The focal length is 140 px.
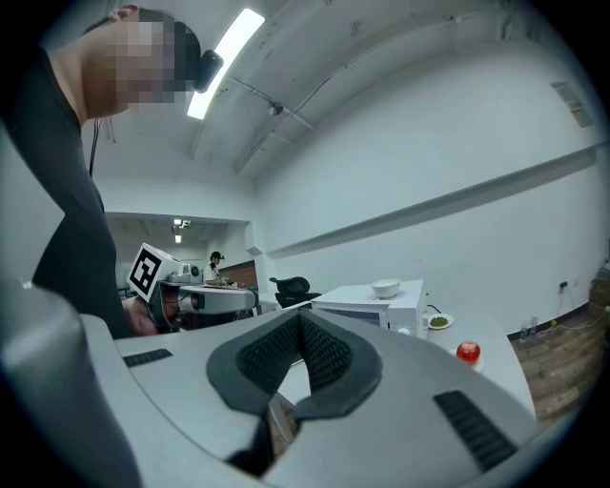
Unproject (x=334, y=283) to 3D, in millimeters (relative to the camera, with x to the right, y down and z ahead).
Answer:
(410, 566, 1814)

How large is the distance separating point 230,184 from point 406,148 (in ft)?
9.367

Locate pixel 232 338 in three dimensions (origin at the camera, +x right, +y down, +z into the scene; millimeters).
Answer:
(-36, 50, 60)

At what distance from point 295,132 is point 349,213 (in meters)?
1.588

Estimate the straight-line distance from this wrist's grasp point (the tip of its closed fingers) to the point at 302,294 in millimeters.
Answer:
1006

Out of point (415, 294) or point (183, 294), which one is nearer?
point (183, 294)

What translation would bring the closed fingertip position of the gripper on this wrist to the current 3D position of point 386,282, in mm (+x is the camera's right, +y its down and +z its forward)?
(295, 93, 337)

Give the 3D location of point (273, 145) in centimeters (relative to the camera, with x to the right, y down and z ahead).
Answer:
(-50.1, -161.3, 216.5)

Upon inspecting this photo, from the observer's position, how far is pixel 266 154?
93.27 inches

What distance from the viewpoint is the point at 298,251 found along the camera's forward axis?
89.49 inches

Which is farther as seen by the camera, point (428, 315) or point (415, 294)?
point (428, 315)

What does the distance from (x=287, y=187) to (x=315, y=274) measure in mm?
1420

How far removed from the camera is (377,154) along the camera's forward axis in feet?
4.137

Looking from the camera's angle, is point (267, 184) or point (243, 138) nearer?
point (243, 138)

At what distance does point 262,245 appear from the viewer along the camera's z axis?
8.948 feet

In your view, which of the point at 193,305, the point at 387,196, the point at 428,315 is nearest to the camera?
the point at 193,305

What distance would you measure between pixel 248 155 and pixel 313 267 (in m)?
2.215

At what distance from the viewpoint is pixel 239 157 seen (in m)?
2.509

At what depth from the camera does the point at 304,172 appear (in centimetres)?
197.1

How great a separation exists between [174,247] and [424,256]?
697.0cm

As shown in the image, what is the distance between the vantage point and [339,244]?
69.61 inches

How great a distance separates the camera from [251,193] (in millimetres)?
2865

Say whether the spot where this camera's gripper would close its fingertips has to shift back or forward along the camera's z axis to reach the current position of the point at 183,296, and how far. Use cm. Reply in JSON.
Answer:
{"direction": "forward", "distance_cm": 3.7}

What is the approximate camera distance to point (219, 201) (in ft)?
7.810

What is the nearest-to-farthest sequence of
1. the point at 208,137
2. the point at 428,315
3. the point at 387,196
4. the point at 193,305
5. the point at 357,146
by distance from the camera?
the point at 193,305, the point at 428,315, the point at 387,196, the point at 357,146, the point at 208,137

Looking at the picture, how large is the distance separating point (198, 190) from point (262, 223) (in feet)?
4.344

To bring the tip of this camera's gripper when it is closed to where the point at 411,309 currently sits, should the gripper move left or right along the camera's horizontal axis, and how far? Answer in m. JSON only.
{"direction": "right", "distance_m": 0.290}
